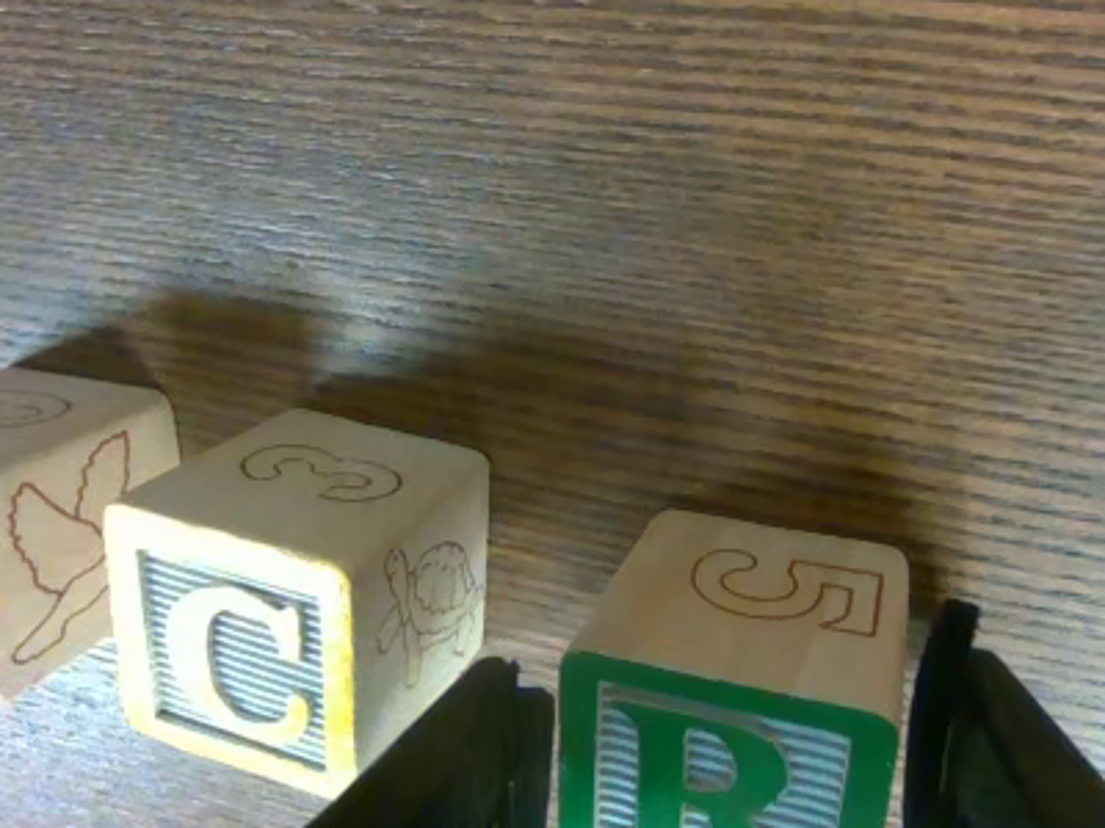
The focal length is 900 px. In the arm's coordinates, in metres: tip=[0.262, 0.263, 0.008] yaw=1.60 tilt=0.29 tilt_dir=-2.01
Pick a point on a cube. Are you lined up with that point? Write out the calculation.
Cube: pixel (736, 655)
Going straight down, the gripper lands at: (675, 710)
Offset right in the image ≈ 0.007 m
Offset up in the image ≈ 0.014 m
Image right, in the arm's axes = (cos(yaw), sin(yaw)) = (cos(1.60), sin(1.60)) = (-0.029, 1.000)
Image up, in the arm's axes = (-sin(yaw), cos(yaw)) = (-1.000, -0.029)
Move = offset right × image right + offset up × image up = 0.007 × (-0.029, 1.000) + 0.014 × (-1.000, -0.029) = (-0.014, 0.007) m
New position = tip + move = (0.262, 0.263) + (-0.014, 0.007) = (0.248, 0.270) m
Distance to move = √((-0.014)² + 0.007²) = 0.016 m
Lined up (within 0.02 m)? 0.016 < 0.02, so yes
